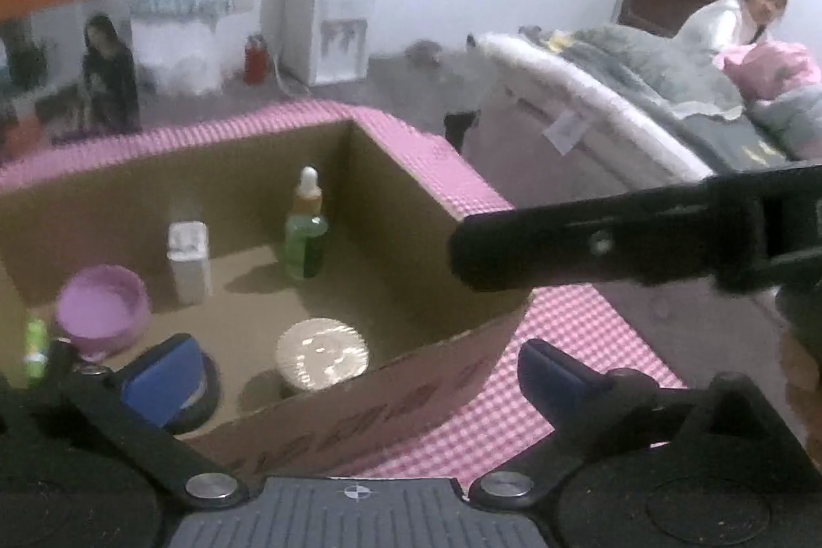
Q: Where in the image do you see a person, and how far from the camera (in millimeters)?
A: (743, 20), 1249 mm
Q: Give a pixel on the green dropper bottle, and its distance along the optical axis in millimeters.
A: (307, 239), 372 mm
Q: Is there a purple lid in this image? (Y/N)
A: Y
